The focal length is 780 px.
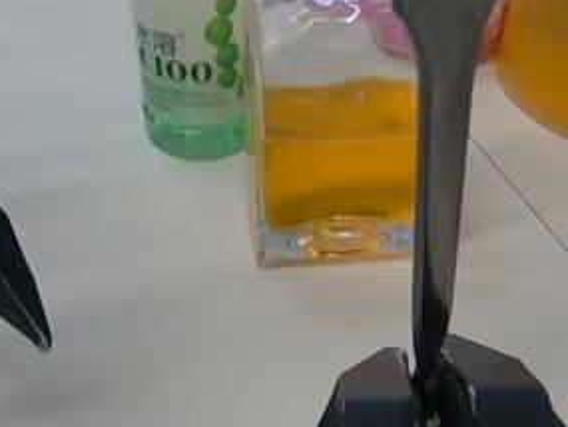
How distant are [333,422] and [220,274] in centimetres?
30.7

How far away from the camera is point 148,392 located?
1.055 feet

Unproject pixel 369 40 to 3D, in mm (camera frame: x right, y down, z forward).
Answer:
(36, -71, 334)

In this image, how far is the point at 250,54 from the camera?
0.335m

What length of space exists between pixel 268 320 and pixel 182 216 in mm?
82

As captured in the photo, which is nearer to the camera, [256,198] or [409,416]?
[409,416]

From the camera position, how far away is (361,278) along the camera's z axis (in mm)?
380

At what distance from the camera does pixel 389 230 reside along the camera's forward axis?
38.3cm

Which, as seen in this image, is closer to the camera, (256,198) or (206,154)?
(256,198)

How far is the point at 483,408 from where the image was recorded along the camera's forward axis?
7.1cm

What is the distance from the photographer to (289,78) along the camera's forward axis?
1.091 feet

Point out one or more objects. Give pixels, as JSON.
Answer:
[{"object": "stem", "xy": [435, 76]}]

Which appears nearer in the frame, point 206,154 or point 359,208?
point 359,208

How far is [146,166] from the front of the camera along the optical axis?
435 millimetres

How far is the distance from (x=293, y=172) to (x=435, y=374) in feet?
0.900

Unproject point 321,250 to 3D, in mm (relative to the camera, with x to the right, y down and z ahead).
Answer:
(18, 18, 381)

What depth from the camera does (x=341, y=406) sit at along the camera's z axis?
2.91 inches

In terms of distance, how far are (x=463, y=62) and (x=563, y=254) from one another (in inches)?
13.40
